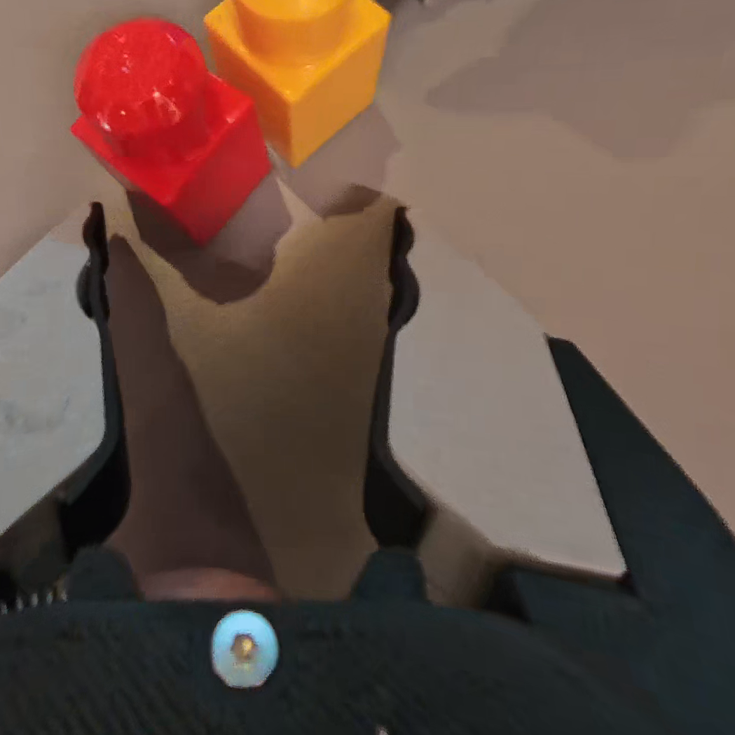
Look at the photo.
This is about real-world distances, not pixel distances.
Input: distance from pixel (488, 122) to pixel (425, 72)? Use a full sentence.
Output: The distance from pixel (488, 122) to pixel (425, 72) is 23 millimeters.
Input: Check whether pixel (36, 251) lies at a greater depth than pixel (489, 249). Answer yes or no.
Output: no
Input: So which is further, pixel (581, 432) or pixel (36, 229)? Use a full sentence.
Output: For pixel (581, 432) versus pixel (36, 229), the deeper object is pixel (36, 229).
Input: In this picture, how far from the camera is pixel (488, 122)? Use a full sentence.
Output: Looking through the camera, pixel (488, 122) is about 158 millimeters away.
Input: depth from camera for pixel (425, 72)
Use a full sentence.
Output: From the lens, pixel (425, 72) is about 157 millimeters away.
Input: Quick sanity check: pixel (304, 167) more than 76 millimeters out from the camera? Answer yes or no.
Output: yes
